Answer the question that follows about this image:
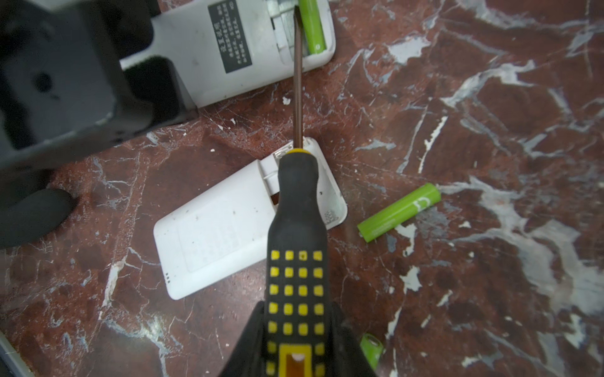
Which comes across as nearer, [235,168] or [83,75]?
[83,75]

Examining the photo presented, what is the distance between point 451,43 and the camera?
120 millimetres

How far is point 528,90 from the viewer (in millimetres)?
107

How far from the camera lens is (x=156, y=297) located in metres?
0.163

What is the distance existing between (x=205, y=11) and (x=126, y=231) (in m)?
0.166

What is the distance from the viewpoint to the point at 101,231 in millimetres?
187

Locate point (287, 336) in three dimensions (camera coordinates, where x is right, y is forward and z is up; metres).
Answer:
(-0.002, 0.065, -0.042)

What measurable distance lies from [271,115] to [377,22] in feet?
0.282

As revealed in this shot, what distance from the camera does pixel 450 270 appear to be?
10.9 centimetres

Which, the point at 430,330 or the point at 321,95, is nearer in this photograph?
the point at 430,330

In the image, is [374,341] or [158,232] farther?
[158,232]

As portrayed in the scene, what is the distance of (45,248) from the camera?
0.208 metres

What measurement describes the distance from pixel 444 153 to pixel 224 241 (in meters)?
0.135

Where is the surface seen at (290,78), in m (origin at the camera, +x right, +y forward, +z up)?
(-0.002, 0.147, 0.072)

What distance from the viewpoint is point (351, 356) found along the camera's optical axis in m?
0.057

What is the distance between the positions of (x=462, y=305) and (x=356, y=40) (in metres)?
0.154

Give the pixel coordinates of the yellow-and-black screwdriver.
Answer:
(297, 244)

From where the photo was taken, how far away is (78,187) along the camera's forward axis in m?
0.202
